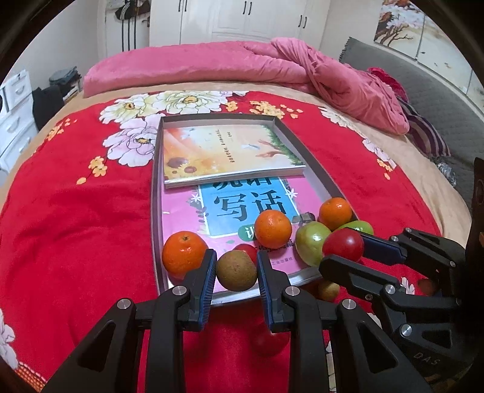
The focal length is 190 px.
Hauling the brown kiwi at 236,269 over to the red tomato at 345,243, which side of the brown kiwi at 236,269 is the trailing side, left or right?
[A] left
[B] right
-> [A] left
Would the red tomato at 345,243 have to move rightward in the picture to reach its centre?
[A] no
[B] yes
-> [A] no
